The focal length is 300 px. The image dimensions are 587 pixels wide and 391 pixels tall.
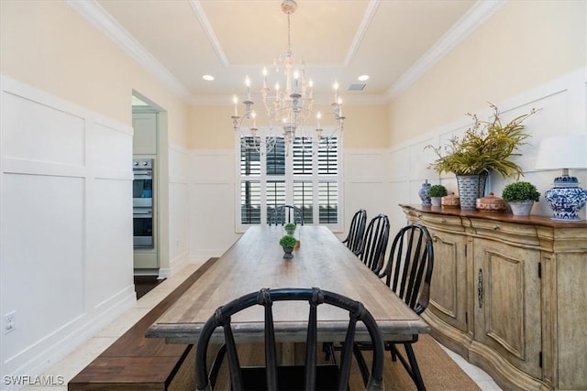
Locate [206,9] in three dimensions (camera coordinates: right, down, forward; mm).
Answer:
(-789, -1695, 2709)

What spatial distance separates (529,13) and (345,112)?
126 inches

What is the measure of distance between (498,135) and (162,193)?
4.08 m

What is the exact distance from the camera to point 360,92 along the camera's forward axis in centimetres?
496

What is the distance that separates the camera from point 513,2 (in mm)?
2311

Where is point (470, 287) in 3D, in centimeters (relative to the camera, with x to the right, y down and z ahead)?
(131, 69, 221)

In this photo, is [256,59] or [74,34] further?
[256,59]

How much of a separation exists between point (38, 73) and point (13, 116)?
16.1 inches

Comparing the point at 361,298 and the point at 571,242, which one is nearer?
the point at 361,298

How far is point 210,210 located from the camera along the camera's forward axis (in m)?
5.27

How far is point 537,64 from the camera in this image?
2.10 metres

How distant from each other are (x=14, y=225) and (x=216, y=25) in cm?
241

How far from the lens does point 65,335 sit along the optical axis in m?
2.33

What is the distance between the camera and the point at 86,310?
2.60m

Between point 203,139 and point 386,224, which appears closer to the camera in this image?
point 386,224

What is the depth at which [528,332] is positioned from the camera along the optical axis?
173cm

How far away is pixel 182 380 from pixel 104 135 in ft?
7.57

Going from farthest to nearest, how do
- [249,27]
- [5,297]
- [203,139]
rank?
[203,139], [249,27], [5,297]

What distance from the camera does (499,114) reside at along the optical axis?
2.48 m

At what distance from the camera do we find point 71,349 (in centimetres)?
238

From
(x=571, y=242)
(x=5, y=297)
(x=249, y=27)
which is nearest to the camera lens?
(x=571, y=242)

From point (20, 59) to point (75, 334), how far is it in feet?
6.88

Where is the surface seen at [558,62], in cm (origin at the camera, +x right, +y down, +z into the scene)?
(173, -87, 194)
